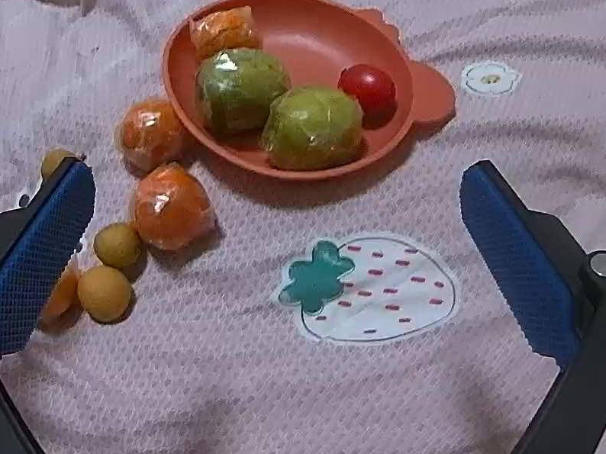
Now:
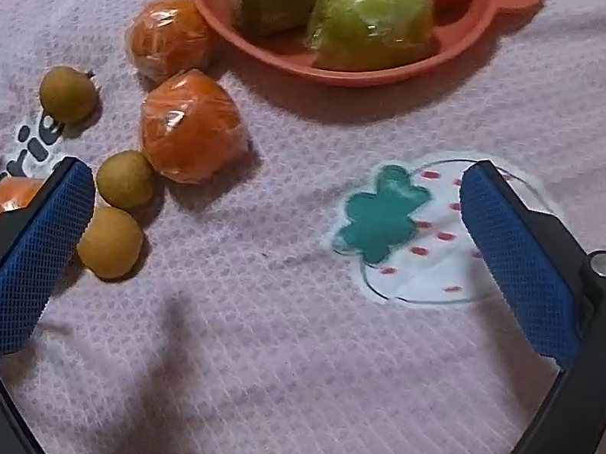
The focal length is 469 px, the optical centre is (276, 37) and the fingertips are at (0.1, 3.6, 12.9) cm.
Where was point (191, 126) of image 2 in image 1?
[174, 208]
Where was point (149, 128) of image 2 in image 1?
[142, 209]
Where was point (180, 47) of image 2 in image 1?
[162, 143]
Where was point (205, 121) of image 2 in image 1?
[185, 205]
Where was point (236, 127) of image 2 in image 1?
[207, 210]
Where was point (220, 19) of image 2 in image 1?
[193, 121]
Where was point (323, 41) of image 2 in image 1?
[275, 146]
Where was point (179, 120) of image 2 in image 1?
[165, 204]
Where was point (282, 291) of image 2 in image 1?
[242, 332]
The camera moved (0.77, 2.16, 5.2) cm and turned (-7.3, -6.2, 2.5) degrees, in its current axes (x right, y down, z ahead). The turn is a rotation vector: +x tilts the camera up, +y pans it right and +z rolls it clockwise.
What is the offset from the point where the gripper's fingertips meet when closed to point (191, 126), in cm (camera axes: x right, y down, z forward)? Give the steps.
Same point in image 1: (174, 208)
Lens distortion: too large to triangulate
Depth ≈ 15.2 cm
Right of the camera = (x - centre x) * depth / focal length = (191 - 276) * 15.2 / 469 = -2.8 cm
Down from the camera = (y - centre y) * depth / focal length = (126 - 37) * 15.2 / 469 = 2.9 cm
From the fingertips = (right, down, depth) - fingertips = (-2.8, 2.9, 15.2) - (0.1, 3.6, 12.9) = (-2.9, -0.7, 2.3) cm
Between the fingers? no
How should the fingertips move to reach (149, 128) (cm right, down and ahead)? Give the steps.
Same point in image 1: (142, 209)
Lens distortion: too large to triangulate
Depth ≈ 15.4 cm
Right of the camera ≈ -4.3 cm
Down from the camera ≈ 3.1 cm
From the fingertips = (right, down, depth) - fingertips = (-4.3, 3.1, 15.4) - (0.1, 3.6, 12.9) = (-4.4, -0.5, 2.5) cm
Between the fingers? no
